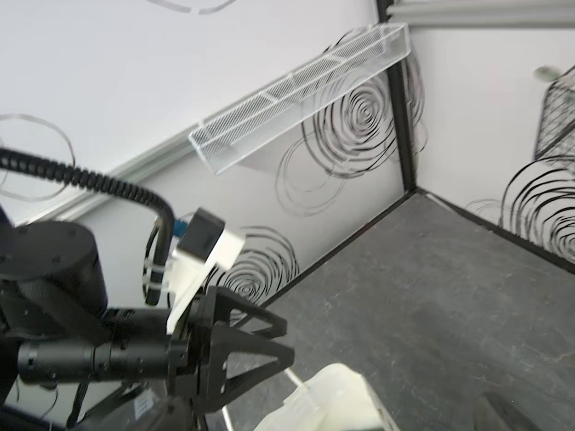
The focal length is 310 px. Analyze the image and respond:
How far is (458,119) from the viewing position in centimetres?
65.6

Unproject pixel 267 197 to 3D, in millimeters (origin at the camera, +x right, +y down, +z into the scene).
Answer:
(-40, -36, 716)

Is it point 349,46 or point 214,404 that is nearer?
point 214,404

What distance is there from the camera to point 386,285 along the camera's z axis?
2.138 feet

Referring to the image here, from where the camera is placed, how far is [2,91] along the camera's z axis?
1.581 ft

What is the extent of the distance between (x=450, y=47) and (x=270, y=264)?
0.59 metres

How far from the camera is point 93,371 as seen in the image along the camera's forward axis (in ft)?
0.81

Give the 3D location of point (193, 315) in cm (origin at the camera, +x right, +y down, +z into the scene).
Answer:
(-7.5, 7.8, 26.3)

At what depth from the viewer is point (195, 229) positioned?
243 millimetres

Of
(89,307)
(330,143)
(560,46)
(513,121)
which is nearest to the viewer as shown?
(89,307)

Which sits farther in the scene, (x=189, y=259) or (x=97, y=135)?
(x=97, y=135)

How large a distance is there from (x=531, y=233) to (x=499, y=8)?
16.64 inches

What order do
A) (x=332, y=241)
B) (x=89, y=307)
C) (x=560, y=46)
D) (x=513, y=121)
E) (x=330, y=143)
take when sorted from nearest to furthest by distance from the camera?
1. (x=89, y=307)
2. (x=560, y=46)
3. (x=513, y=121)
4. (x=330, y=143)
5. (x=332, y=241)

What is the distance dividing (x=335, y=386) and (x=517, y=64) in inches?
21.94

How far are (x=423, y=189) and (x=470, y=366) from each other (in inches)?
19.62

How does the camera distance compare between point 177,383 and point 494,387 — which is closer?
point 177,383

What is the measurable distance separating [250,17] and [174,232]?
463mm

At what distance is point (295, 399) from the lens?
309 mm

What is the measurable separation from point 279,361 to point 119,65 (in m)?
0.48

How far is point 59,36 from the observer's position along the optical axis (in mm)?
483

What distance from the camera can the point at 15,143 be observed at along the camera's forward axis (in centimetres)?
50.7

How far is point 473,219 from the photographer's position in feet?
2.28

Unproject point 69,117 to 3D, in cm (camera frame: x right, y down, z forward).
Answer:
(-31.9, -13.3, 52.0)
